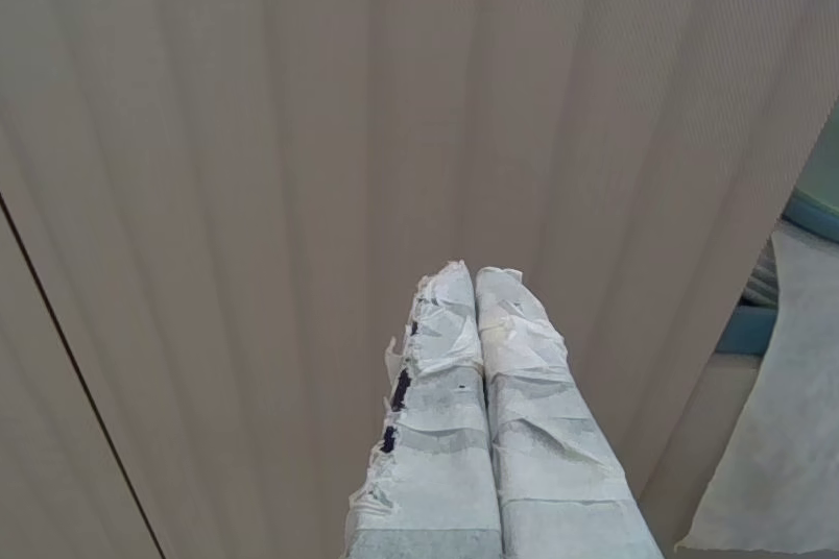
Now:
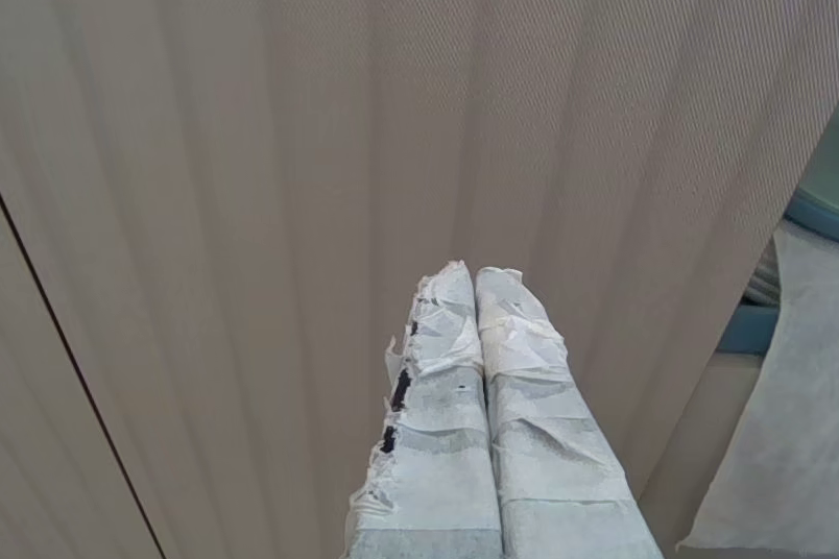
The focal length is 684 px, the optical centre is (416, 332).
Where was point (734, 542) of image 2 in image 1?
[733, 543]
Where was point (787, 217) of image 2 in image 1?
[785, 218]
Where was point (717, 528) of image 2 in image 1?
[715, 527]
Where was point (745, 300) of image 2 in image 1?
[744, 301]
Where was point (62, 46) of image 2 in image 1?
[63, 48]
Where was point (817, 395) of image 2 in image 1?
[815, 396]
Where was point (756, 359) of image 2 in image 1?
[754, 359]
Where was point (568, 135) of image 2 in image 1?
[566, 136]
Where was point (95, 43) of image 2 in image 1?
[96, 45]
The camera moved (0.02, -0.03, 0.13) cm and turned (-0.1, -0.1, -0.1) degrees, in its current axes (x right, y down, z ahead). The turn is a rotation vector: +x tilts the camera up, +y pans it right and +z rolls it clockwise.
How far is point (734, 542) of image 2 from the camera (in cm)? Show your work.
In image 1: (733, 543)
Lens distortion: small
Corrected for the turn = (733, 543) rotated by (0.1, 0.1, 0.1) degrees = (734, 542)
Parallax in x = 734 - 734 = 0 px, too small to triangulate
Depth by eye: about 58.1 cm
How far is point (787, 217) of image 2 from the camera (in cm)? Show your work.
In image 1: (785, 218)
Lens distortion: small
Corrected for the turn = (785, 218) rotated by (0.1, 0.1, 0.1) degrees = (787, 217)
Parallax in x = 787 - 787 = 0 px, too small to triangulate
Depth by eye: about 45.0 cm
